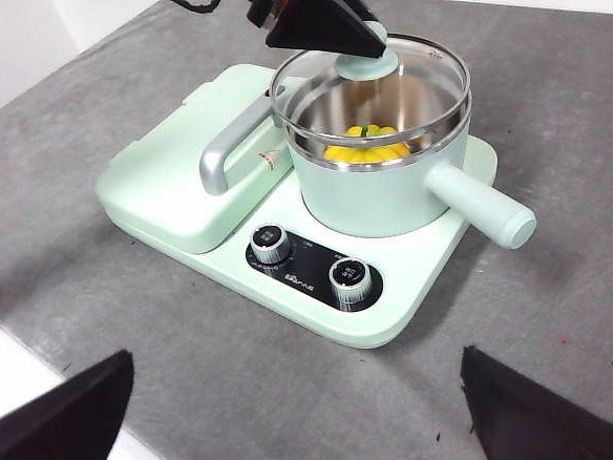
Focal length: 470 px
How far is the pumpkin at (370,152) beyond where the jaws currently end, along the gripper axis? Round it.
Around 26 cm forward.

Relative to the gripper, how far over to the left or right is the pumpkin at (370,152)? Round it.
It comes to 6 cm to the right.

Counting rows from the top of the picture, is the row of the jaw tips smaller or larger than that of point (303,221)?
The row number is larger for the jaw tips.

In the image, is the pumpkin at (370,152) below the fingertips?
No.

